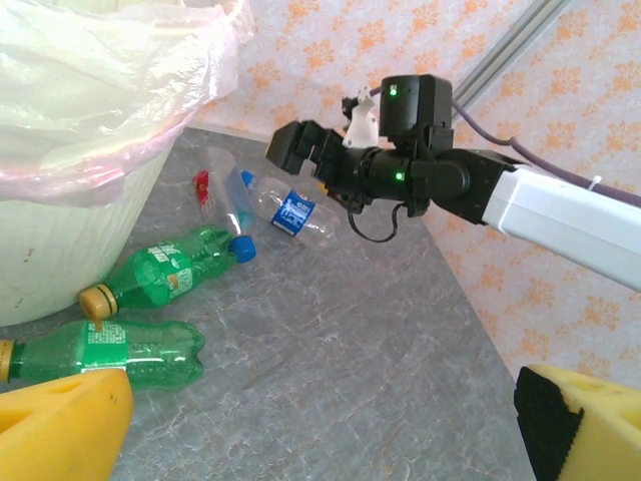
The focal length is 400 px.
Give me the depth of the yellow-capped bottle at 110,351. Measure in cm. A rough figure will do. Answer in a sentence.
The yellow-capped bottle at 110,351 appears at a camera distance of 31 centimetres.
What's the extra depth of pixel 541,156 beyond pixel 272,356, in cm? A rough figure will do. Answer in a sentence.
Pixel 541,156 sits deeper in the scene than pixel 272,356, by 26 centimetres.
the depth at pixel 184,24, in cm? A rough figure will do. Answer in a sentence.
From where the picture was taken, pixel 184,24 is about 17 centimetres away.
Can you measure the yellow-capped bottle at 110,351 to pixel 541,156, in cm? A rough figure will do. Answer in a sentence.
The yellow-capped bottle at 110,351 and pixel 541,156 sit about 74 centimetres from each other.
Is the camera closer to pixel 488,269 than to pixel 67,30? Reply YES or NO.
NO
Would pixel 306,93 be more than 48 centimetres from the camera in this shot? Reply YES or NO.
YES
Let me know the depth of pixel 390,36. Measure in cm. A rough figure will do. Answer in a sentence.
Along the camera's viewing axis, pixel 390,36 is 66 centimetres out.
